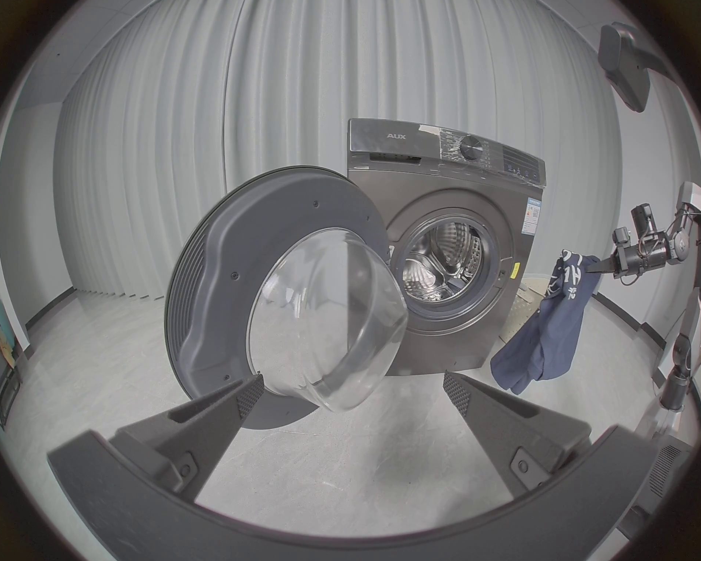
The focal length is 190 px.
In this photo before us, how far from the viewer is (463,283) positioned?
2.015ft

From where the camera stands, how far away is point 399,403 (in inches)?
23.94

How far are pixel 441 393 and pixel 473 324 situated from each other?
29.9cm

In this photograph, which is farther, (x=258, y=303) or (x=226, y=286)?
(x=258, y=303)

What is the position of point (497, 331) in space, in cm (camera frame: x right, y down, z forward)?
(56.4, 19.4, 60.7)

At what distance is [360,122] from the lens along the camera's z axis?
0.35 metres

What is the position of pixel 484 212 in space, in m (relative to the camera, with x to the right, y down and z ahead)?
(0.366, -0.186, 0.440)

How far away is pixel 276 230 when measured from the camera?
0.19 meters

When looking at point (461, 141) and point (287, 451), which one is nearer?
point (461, 141)

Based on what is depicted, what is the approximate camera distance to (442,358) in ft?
2.15

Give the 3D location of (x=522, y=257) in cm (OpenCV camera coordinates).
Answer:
(54.9, -7.2, 48.1)

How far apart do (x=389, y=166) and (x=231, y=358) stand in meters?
0.47

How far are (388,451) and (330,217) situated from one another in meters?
0.65

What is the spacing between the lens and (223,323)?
0.543ft

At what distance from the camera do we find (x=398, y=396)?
634 mm

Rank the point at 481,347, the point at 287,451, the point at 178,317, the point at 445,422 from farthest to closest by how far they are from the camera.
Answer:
the point at 481,347 → the point at 445,422 → the point at 287,451 → the point at 178,317

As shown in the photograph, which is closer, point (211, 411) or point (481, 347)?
point (211, 411)

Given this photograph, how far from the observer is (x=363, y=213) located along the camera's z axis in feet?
1.02

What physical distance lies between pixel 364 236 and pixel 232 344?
0.860 feet

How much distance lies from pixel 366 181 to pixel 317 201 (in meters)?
0.25

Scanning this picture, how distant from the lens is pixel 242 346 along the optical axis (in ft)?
0.62

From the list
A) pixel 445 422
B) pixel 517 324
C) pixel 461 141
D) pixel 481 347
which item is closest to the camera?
pixel 461 141

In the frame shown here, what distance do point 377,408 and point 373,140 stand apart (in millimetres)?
798
